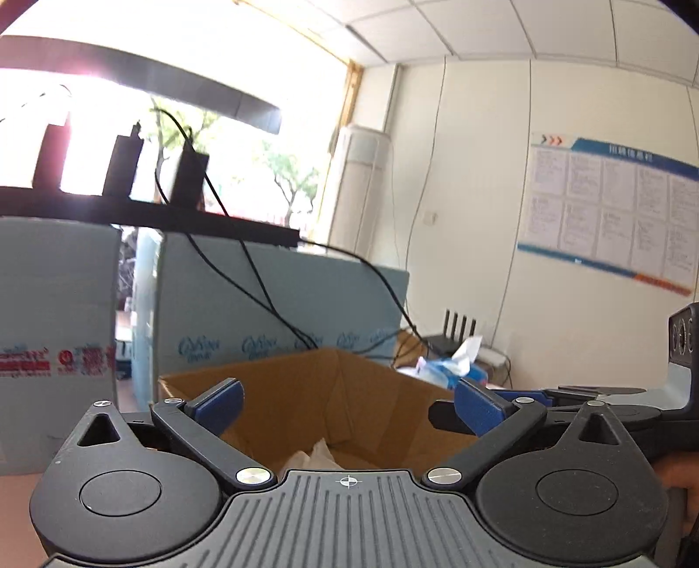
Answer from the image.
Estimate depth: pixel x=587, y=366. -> Roughly 1.5 m
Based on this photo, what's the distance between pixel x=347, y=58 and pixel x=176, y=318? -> Roughly 2.9 m
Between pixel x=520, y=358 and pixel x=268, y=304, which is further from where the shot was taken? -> Pixel x=520, y=358
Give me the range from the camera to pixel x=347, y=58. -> Roughly 2.2 m
